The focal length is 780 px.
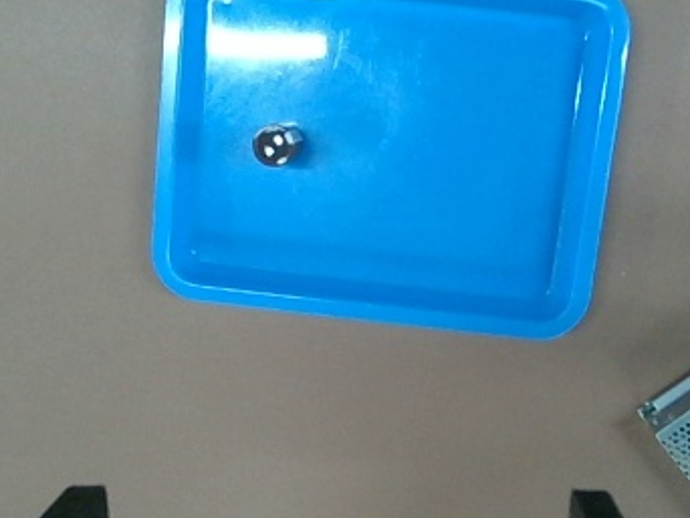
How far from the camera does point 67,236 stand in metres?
0.631

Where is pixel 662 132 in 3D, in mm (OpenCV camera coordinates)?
(242, -97, 580)

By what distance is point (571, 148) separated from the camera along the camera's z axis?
584mm

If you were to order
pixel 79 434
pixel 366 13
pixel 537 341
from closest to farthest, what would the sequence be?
1. pixel 366 13
2. pixel 537 341
3. pixel 79 434

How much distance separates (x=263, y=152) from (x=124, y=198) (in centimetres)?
13.4

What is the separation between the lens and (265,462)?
2.151 feet

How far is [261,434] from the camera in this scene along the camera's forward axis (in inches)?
25.63

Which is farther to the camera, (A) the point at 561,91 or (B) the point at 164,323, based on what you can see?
(B) the point at 164,323

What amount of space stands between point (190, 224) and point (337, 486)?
0.247 metres

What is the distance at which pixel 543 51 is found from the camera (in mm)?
575

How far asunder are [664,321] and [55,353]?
49.1 cm

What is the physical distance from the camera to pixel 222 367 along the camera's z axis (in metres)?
0.643

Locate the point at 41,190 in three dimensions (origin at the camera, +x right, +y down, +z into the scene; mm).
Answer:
(-238, -54, 626)

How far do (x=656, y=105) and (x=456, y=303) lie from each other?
21.4cm

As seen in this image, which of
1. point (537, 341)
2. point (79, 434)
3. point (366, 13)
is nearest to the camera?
point (366, 13)

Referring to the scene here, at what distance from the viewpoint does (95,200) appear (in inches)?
24.57

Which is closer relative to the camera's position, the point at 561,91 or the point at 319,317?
the point at 561,91

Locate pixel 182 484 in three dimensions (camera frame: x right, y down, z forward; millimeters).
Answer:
(-135, 188, 665)

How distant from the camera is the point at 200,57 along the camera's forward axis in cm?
59.1

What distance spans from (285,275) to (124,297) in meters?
0.132

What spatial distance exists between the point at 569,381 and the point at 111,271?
37.7 centimetres

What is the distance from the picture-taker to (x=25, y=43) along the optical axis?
605 millimetres

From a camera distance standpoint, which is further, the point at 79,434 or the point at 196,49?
the point at 79,434
